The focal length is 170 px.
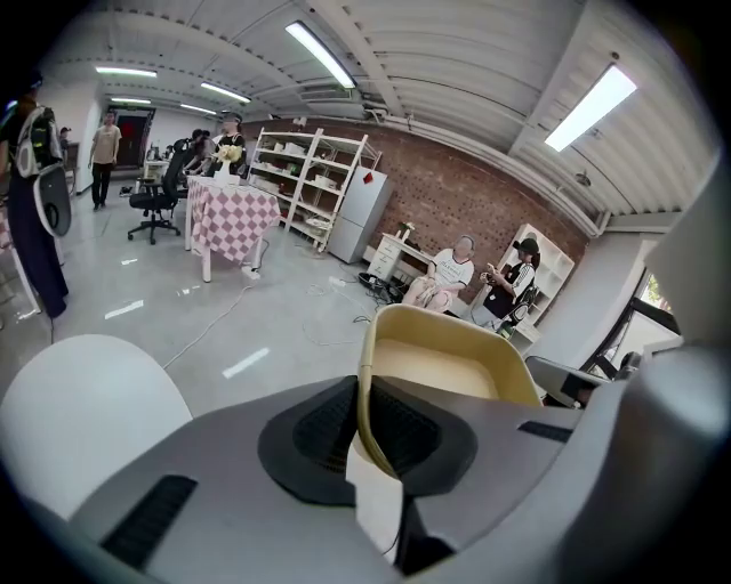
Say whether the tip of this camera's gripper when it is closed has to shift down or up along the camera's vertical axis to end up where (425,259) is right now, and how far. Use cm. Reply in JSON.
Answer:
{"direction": "up", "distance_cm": 53.9}

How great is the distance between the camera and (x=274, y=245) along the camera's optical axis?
229.7 cm

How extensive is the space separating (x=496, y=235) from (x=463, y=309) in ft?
4.271

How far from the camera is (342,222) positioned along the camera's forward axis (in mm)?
2580

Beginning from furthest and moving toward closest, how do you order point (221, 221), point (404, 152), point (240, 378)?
point (404, 152)
point (221, 221)
point (240, 378)

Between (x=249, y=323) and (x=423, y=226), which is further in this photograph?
(x=423, y=226)

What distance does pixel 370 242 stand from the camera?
3.070 metres

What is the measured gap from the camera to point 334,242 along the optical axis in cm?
274.5

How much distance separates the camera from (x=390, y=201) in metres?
2.699

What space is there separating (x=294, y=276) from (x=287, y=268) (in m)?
0.179

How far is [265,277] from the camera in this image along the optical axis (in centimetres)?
160.1

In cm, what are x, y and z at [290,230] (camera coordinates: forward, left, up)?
(311.9, 131.7, 125.7)

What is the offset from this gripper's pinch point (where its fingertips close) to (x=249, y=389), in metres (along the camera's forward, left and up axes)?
(0.647, 0.583, -0.449)

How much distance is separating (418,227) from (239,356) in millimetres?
2867

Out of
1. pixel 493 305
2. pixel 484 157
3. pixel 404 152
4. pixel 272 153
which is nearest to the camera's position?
pixel 493 305

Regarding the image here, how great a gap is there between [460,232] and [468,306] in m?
1.215

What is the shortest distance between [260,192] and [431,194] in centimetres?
241.2

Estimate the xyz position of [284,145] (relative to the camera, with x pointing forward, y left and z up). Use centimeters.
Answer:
(292.1, 162.0, 333.0)

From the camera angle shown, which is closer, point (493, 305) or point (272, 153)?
point (493, 305)

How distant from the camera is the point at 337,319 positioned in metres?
1.542

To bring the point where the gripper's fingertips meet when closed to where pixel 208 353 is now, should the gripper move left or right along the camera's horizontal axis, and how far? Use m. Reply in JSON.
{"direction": "left", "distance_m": 0.876}

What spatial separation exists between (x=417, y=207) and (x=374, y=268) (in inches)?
49.79

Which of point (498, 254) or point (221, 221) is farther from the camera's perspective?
point (498, 254)

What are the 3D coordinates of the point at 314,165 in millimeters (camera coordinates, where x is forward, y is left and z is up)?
(2848, 850, 2536)

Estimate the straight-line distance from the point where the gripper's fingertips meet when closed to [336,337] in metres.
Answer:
1.296

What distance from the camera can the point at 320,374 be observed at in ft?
3.362

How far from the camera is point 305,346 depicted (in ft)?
3.809
